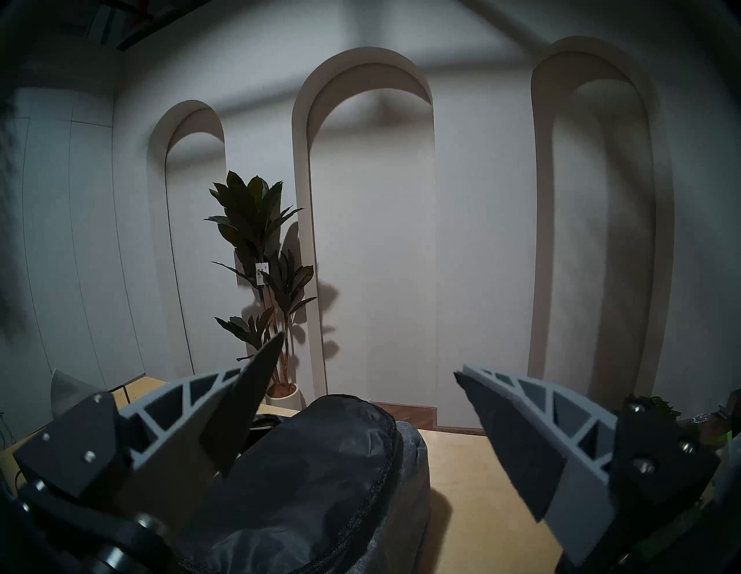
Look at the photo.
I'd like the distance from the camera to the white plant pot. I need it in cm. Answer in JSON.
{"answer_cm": 173}
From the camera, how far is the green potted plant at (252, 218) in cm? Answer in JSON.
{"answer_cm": 144}
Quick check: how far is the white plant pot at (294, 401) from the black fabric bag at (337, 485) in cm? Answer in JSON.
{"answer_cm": 164}
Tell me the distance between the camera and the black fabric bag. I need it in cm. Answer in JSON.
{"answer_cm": 24}
